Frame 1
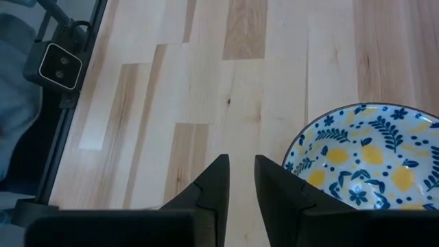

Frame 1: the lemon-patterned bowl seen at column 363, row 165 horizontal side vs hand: right
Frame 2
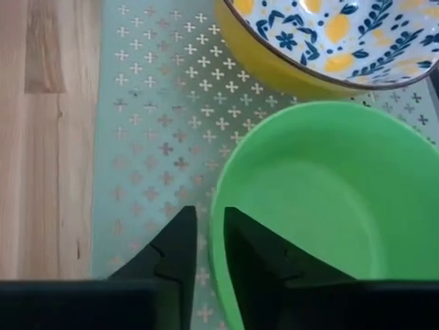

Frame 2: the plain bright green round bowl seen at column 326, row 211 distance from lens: 144 millimeters
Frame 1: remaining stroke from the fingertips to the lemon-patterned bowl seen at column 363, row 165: 58 millimeters
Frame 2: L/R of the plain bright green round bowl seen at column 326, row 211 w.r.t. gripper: right
